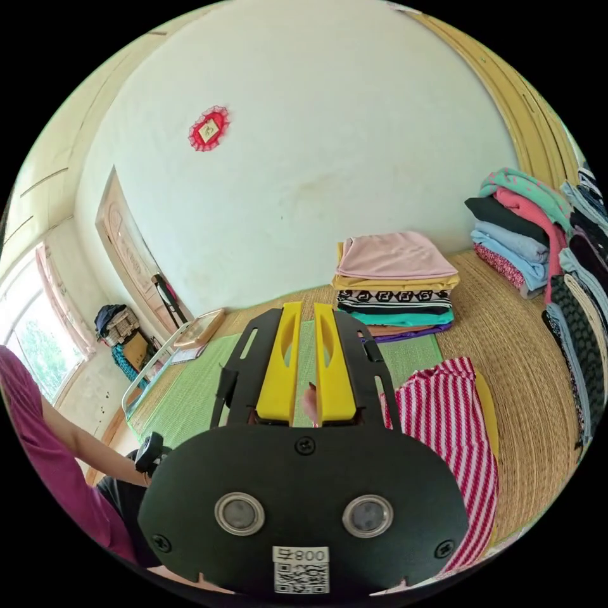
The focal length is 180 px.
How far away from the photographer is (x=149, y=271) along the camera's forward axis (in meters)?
1.285

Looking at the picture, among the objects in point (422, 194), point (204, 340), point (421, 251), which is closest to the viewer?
point (421, 251)

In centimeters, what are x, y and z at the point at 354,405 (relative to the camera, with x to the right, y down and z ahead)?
(1.8, 3.7, 6.2)

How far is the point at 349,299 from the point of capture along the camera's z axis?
541mm

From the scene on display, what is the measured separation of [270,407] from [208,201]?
47.50 inches

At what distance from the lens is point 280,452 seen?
42mm

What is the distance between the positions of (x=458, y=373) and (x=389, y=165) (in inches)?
34.96

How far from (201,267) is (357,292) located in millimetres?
1175

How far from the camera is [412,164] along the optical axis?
0.589 m

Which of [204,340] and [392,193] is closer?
[392,193]

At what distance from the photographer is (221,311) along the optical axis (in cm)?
138.3

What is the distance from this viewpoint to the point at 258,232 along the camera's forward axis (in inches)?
37.76

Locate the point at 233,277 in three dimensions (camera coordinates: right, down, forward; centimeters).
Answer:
(-52.2, -22.4, 118.8)

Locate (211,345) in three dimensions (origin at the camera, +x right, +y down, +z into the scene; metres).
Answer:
(-0.648, 0.243, 1.089)

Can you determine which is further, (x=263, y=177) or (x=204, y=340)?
(x=204, y=340)

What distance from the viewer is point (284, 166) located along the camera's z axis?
0.718 m

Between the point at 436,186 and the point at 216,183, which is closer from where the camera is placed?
the point at 436,186

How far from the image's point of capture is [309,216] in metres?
0.866

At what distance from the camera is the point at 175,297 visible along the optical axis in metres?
1.373

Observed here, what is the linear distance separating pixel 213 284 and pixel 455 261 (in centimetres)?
159.0

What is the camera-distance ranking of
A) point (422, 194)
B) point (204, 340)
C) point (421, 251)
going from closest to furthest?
point (421, 251) → point (422, 194) → point (204, 340)

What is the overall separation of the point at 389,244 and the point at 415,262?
177mm

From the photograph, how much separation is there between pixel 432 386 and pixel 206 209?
1316mm
